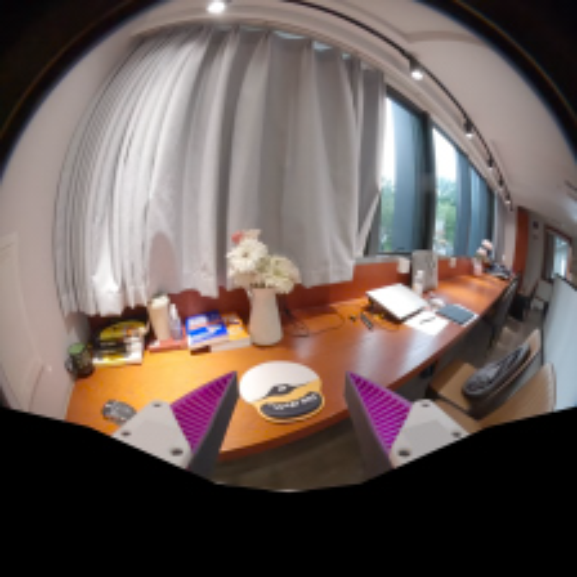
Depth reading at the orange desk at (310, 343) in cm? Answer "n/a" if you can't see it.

about 81.7cm

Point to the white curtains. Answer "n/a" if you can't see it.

(220, 155)

